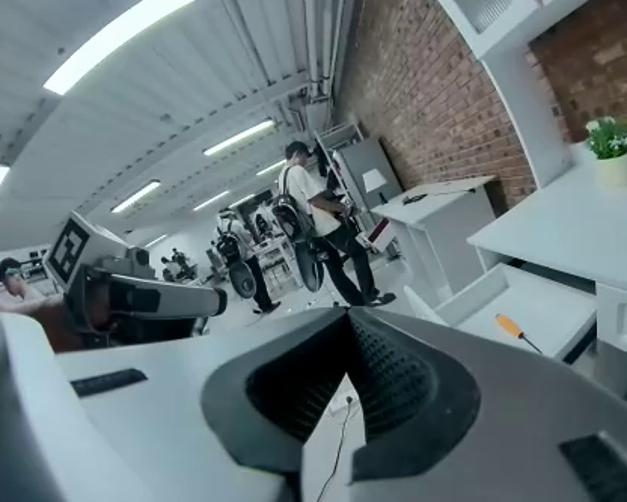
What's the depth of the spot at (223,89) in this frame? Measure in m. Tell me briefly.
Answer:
Around 2.42 m.
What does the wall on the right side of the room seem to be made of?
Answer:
Brick
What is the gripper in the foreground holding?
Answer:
Nothing
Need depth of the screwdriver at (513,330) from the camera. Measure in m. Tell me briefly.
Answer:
Around 0.44 m.
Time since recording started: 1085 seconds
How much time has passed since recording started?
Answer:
1085 seconds have passed since recording started.
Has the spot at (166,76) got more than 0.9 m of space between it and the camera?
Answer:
Yes
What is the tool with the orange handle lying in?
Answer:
An open white drawer
